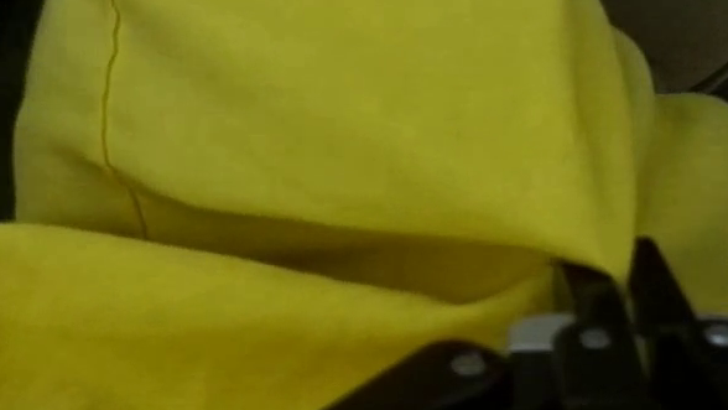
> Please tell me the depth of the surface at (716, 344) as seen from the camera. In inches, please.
4.8
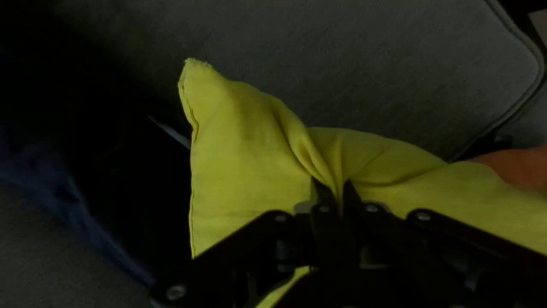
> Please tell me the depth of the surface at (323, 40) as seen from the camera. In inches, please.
15.3
